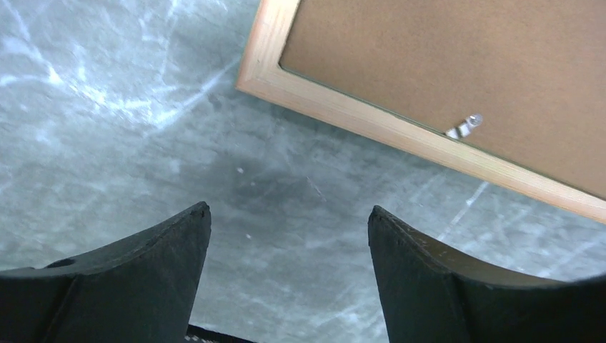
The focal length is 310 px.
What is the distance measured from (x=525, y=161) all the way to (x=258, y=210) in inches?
6.73

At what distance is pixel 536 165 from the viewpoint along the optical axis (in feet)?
0.647

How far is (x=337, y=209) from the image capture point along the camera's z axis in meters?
0.194

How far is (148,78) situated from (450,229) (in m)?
0.212

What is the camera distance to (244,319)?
218 millimetres

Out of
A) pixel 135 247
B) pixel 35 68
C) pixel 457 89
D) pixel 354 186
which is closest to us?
pixel 135 247

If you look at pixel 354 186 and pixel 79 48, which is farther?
pixel 354 186

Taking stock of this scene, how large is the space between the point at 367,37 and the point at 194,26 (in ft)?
0.264

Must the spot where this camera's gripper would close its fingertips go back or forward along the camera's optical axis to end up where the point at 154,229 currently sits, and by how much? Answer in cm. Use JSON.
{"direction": "back", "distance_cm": 4.3}

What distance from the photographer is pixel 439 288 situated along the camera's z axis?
0.238 feet

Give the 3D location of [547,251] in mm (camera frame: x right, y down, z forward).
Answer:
(201, 64, 250)

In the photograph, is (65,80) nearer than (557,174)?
Yes

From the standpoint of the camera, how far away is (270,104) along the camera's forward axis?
0.526ft

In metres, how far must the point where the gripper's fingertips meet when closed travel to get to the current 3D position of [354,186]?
0.057

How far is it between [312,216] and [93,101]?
0.131m

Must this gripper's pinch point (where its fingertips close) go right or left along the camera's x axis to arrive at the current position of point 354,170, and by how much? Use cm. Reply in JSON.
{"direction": "right", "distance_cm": 3.8}

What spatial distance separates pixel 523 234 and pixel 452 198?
81 millimetres

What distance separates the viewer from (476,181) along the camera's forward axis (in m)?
0.207

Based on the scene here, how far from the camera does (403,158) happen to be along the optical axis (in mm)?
189

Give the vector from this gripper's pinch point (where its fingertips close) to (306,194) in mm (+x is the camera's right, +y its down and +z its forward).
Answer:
(9, -5, 37)

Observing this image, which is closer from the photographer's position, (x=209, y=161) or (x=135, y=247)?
(x=135, y=247)

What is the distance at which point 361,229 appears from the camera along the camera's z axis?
0.204 meters

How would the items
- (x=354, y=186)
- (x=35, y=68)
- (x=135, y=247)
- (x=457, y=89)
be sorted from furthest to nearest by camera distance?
(x=354, y=186), (x=457, y=89), (x=35, y=68), (x=135, y=247)

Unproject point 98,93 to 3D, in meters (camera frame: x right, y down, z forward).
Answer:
(-0.095, -0.038, 0.143)

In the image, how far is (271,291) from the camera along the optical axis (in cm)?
21.2

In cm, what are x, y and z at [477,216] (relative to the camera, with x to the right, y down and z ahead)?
(12.5, 3.1, 21.9)
